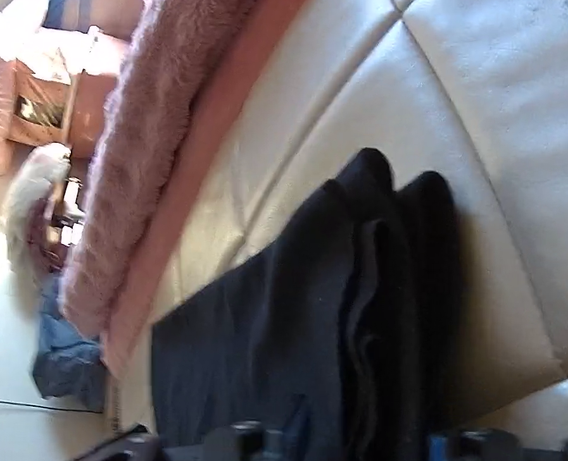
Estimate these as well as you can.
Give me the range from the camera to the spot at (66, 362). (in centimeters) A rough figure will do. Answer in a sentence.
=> Seen from the camera, the spot at (66, 362) lies at a depth of 157 centimeters.
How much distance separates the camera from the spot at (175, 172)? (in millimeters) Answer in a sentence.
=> The camera is separated from the spot at (175, 172) by 603 millimeters.
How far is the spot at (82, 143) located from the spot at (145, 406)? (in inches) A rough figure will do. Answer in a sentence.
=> The distance separating the spot at (82, 143) and the spot at (145, 406) is roughly 76 inches.
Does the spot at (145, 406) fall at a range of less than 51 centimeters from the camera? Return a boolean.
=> False
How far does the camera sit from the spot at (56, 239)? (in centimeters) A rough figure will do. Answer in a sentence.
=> The z-distance from the camera to the spot at (56, 239) is 200 centimeters.
